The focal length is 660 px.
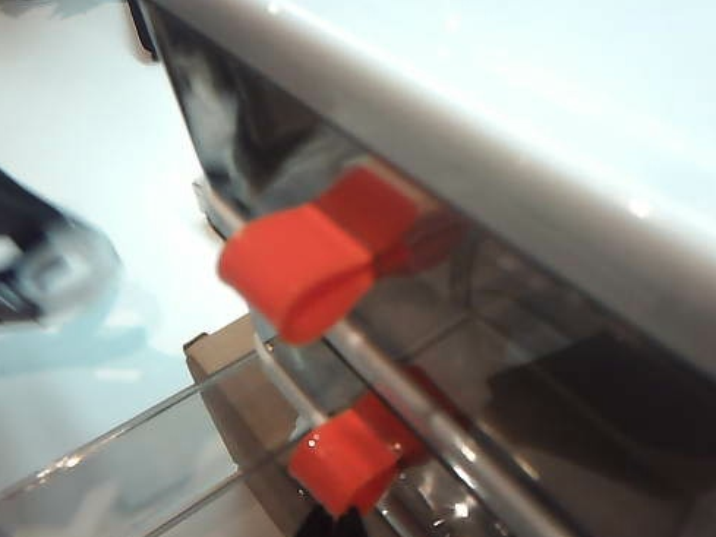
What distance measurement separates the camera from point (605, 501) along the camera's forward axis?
77 millimetres

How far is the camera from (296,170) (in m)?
0.10

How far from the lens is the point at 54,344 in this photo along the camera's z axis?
38.6cm

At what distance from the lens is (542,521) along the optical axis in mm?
85

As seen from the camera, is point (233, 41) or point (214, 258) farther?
point (214, 258)

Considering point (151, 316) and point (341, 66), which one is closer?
point (341, 66)

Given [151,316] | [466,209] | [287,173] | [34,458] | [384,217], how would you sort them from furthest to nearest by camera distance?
[151,316] > [34,458] > [287,173] > [384,217] > [466,209]

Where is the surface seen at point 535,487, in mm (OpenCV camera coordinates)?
(24, 29, 87)

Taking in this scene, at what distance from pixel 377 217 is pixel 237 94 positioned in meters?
0.03

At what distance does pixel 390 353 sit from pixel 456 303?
0.03m

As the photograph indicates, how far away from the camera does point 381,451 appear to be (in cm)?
12.2

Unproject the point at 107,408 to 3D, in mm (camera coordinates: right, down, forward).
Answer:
(-127, 72, 348)

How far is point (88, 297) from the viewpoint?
0.30 meters

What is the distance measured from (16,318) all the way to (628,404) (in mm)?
285

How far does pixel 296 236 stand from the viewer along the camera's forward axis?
0.276ft

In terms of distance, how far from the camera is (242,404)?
22.7 centimetres

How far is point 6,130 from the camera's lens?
0.57 meters

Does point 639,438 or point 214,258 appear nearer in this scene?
point 639,438

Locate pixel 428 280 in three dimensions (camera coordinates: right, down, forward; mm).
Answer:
(9, 1, 84)

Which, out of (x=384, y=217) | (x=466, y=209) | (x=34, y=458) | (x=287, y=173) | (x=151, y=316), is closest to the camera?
(x=466, y=209)

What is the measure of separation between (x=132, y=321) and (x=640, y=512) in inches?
14.11

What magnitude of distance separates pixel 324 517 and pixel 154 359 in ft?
0.96

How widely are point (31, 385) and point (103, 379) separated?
0.126ft
